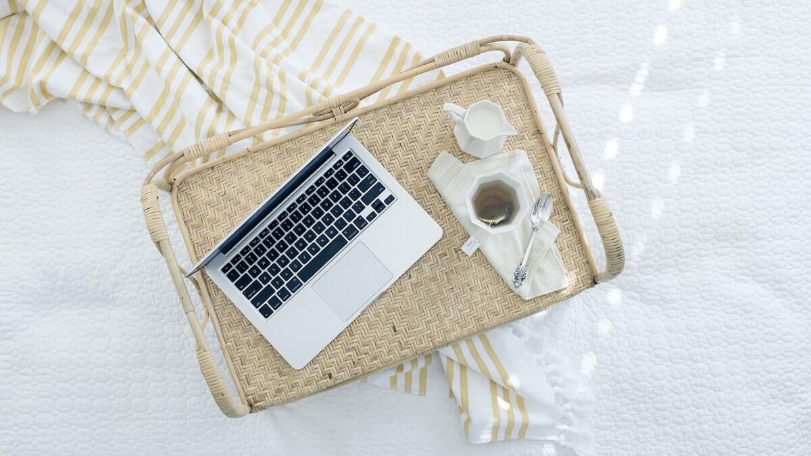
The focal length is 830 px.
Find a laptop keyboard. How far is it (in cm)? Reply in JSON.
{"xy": [307, 234], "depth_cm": 130.8}
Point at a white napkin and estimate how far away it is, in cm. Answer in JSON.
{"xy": [507, 241], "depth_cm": 129.9}
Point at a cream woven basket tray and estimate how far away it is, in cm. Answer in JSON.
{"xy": [407, 155], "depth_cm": 133.8}
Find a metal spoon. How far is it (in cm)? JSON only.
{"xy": [536, 224], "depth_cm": 128.4}
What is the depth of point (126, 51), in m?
1.579
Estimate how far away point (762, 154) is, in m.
1.568
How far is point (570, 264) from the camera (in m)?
1.312
